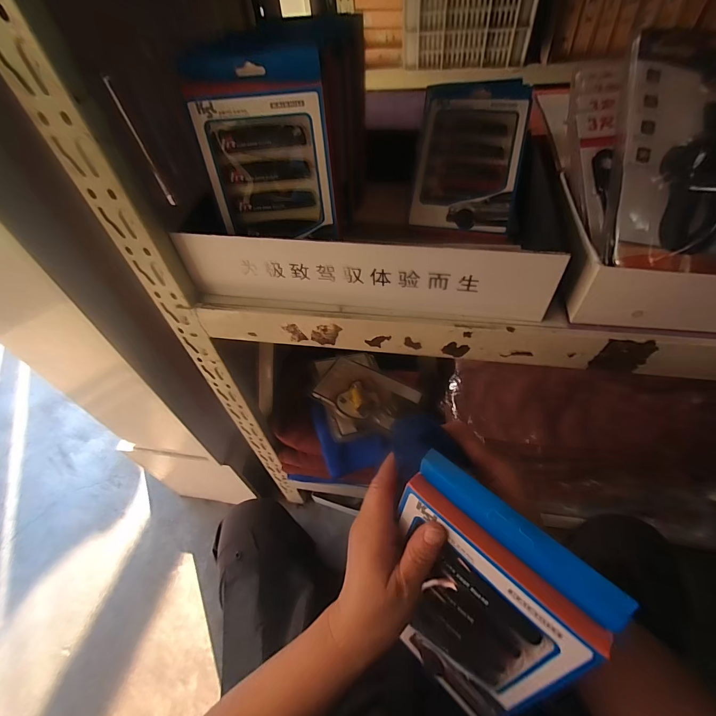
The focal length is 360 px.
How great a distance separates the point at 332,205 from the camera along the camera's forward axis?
1.277 feet

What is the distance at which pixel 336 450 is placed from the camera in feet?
2.203

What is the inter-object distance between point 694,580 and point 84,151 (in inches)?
50.73

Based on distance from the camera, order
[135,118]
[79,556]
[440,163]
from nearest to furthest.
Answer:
[135,118] → [440,163] → [79,556]

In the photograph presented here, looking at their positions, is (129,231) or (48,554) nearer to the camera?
(129,231)

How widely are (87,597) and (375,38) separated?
68.15 inches

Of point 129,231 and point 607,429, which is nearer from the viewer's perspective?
point 129,231

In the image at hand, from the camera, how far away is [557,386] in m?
0.779

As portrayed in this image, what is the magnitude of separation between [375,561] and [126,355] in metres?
0.457

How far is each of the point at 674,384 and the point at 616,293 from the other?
0.594 metres

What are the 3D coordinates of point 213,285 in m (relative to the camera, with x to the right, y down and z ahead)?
(-0.168, -0.085, 0.420)

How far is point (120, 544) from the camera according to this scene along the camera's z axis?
95.7 cm

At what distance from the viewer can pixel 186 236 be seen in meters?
0.381

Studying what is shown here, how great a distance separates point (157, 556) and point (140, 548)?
0.163 feet

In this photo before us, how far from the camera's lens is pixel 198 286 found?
425 millimetres

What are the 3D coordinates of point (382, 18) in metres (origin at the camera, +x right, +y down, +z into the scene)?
(0.070, -0.983, 1.047)

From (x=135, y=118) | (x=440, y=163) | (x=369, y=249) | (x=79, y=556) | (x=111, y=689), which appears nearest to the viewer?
(x=369, y=249)

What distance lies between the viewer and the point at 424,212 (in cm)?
47.0

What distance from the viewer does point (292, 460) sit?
739 mm

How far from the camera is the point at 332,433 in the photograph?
0.677 metres

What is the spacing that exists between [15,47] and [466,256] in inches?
14.57

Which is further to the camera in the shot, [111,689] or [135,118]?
[111,689]

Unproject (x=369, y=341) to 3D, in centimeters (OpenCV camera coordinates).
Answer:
(1.4, -1.9, 41.3)
